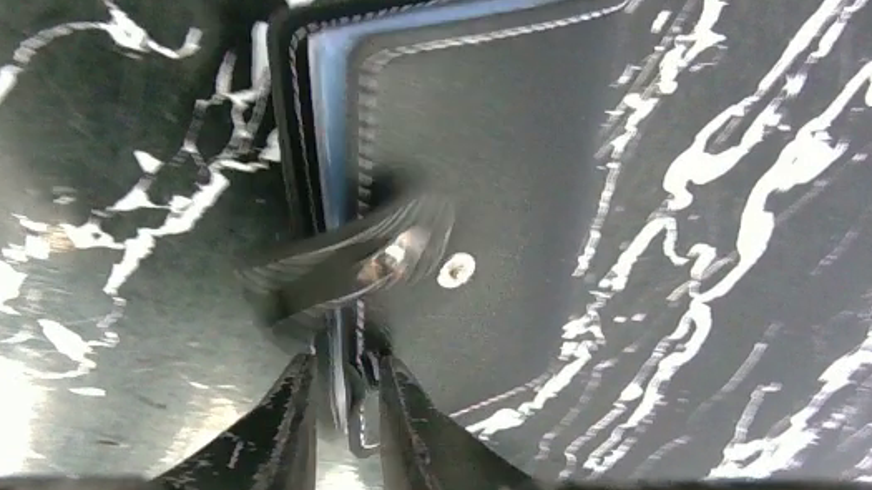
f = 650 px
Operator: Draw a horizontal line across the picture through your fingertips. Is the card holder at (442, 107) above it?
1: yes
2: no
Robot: 1
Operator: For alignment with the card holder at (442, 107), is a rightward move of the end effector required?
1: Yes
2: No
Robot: 1
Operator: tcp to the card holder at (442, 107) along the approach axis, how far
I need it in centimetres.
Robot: 1.4 centimetres
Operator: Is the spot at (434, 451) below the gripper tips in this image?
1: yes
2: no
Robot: 1
